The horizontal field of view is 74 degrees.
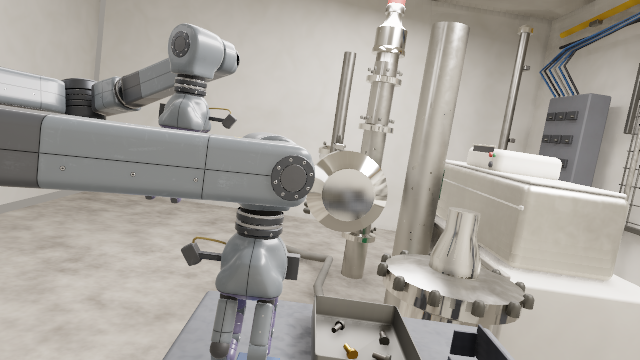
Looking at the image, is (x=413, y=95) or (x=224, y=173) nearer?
(x=224, y=173)

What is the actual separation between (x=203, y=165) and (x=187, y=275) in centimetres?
300.3

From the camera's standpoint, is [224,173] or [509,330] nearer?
[224,173]

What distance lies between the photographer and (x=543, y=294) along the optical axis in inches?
65.68

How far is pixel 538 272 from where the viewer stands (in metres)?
1.881

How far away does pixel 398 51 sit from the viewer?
11.173 feet

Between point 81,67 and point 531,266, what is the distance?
5565mm

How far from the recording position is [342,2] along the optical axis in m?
5.510

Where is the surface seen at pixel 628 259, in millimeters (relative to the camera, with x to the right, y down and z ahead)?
(2712, 699, 3718)

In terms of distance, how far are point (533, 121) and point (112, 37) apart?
223.63 inches

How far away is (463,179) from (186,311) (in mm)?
1877

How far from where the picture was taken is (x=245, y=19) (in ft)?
18.104

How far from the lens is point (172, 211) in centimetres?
507.2

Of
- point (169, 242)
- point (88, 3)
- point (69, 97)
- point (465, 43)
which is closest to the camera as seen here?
point (69, 97)

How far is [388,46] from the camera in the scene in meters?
3.393

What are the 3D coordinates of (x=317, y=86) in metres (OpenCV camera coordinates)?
(-0.033, -1.245, 5.633)

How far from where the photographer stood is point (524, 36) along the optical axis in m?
4.625

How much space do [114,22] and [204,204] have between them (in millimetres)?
2634

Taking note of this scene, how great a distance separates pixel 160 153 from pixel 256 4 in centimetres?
563.3

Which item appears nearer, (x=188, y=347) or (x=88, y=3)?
(x=188, y=347)

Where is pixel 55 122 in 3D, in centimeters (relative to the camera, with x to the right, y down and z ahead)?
(-21.8, -4.7, 34.8)

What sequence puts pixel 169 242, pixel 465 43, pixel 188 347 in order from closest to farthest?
1. pixel 188 347
2. pixel 465 43
3. pixel 169 242

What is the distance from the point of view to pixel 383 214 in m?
5.851
